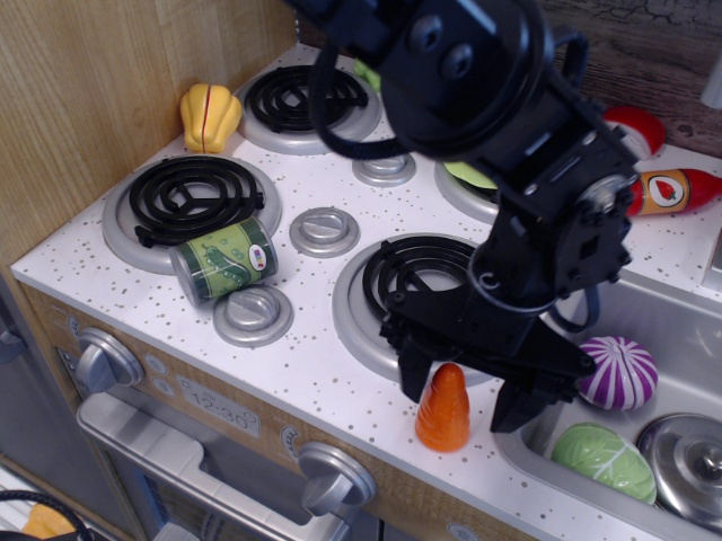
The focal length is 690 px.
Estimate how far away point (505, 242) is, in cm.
26.9
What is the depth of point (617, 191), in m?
0.228
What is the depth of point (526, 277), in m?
0.264
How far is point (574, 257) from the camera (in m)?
0.248
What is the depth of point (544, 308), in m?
0.277
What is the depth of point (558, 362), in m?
0.316
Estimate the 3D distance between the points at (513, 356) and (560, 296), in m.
0.054
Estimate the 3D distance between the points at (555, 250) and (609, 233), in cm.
2.1
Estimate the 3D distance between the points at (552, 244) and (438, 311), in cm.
8.6
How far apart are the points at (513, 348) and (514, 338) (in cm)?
0.8
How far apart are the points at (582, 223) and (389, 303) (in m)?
0.118
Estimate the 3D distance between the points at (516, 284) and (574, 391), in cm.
8.9
